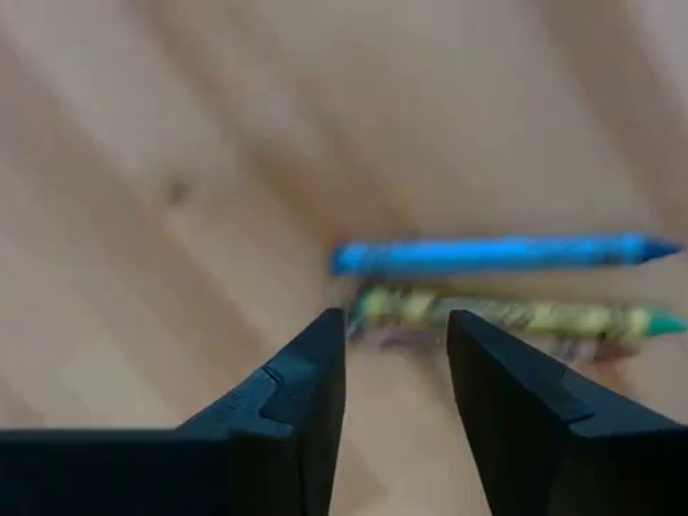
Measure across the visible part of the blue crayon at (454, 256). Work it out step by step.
Real span ≈ 9.7 cm
Endpoints: (331, 262), (682, 247)
Span in pixels = √((682 − 331)² + (262 − 247)²) = 351 px
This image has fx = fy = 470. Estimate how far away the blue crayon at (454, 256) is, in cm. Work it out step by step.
Distance from the camera = focal length × real span / span in pixels = 470 × 9.7 / 351 = 13.0 cm
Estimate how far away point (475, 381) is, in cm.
8.8
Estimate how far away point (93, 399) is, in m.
0.165
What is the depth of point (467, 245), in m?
0.129
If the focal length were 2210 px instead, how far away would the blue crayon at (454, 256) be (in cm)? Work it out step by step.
Distance from the camera = focal length × real span / span in pixels = 2210 × 9.7 / 351 = 61.1 cm
